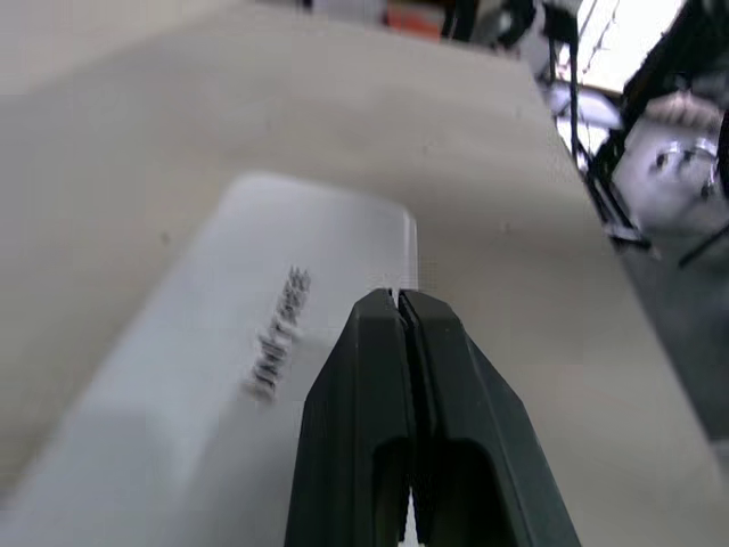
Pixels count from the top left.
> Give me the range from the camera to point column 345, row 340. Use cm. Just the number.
7.4
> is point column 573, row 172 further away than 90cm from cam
No
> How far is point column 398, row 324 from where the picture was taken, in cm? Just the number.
7.6
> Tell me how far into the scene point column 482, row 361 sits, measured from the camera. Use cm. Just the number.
7.1
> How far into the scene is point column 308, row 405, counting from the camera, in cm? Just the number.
6.8
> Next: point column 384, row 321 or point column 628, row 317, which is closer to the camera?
point column 384, row 321
